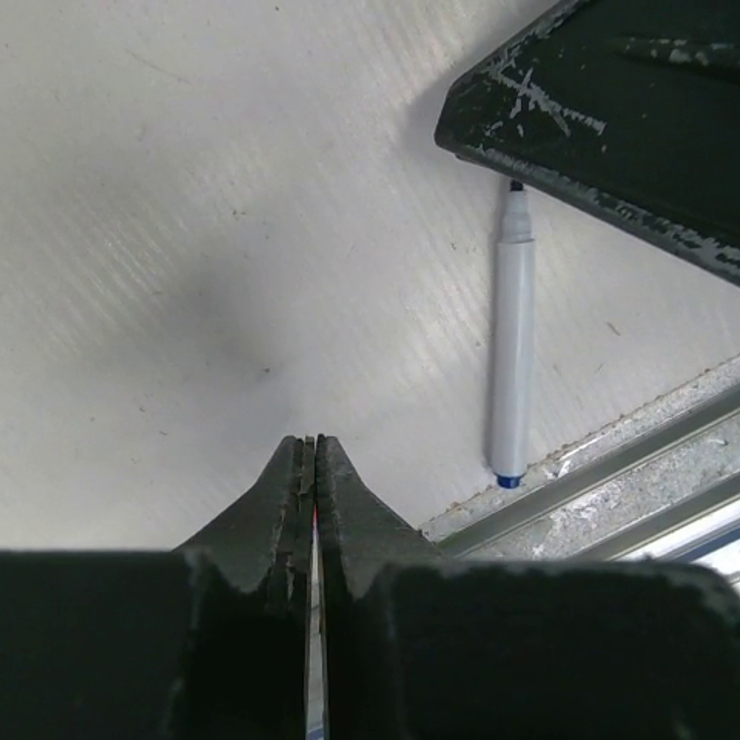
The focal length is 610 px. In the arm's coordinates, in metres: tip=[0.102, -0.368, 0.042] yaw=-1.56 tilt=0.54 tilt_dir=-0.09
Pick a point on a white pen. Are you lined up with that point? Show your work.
White pen: pixel (515, 250)
Going straight down, the gripper lands at: (311, 407)
Offset right in the picture ≈ 0.053 m
Offset up in the picture ≈ 0.045 m
Picture right, in the arm's axes = (cos(yaw), sin(yaw)) = (cos(-1.56), sin(-1.56)) = (0.011, -1.000)
Picture up, in the arm's axes = (-sin(yaw), cos(yaw)) = (1.000, 0.011)
Move = offset right · picture right + offset up · picture up = 0.053 · (0.011, -1.000) + 0.045 · (1.000, 0.011) = (0.046, -0.053) m
Target = tip + move = (0.102, -0.368) + (0.046, -0.053) = (0.148, -0.421) m
Distance to move = √(0.046² + (-0.053)²) = 0.070 m
Lined up (within 0.02 m)? 0.070 ≥ 0.02, so no
